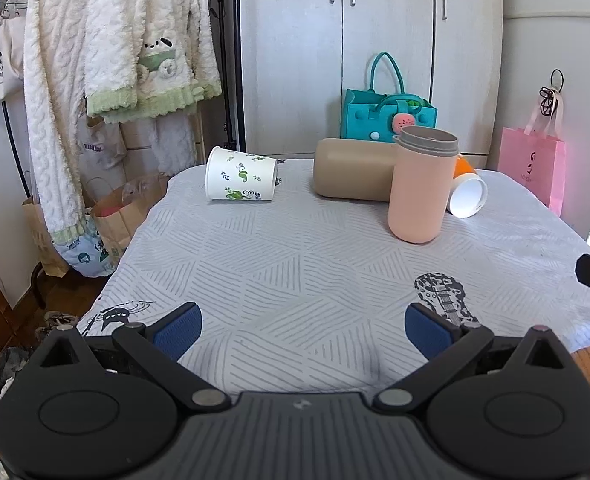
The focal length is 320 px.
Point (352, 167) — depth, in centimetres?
around 35.5 centimetres

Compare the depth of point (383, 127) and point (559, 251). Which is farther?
point (383, 127)

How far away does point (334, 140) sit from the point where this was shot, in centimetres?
around 36.9 centimetres

